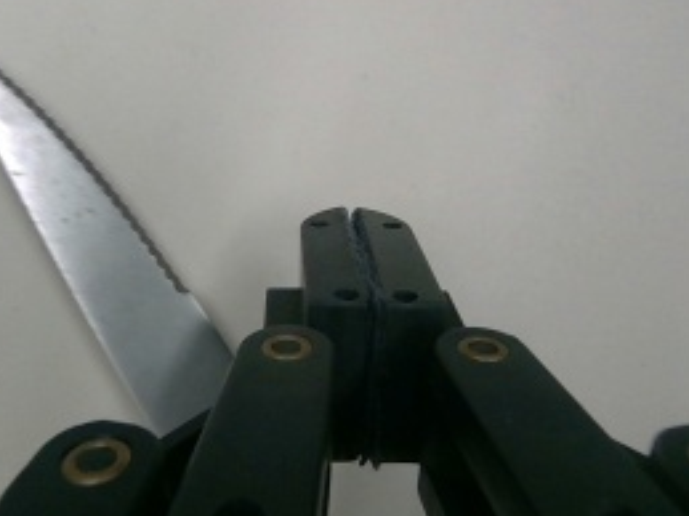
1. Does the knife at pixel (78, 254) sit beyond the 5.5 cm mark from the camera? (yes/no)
Yes
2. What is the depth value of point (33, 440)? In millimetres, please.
106
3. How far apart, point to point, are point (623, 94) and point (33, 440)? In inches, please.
6.2
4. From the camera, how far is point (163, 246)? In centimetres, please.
11.9
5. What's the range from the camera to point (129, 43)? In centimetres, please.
12.7
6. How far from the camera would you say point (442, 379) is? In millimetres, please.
72
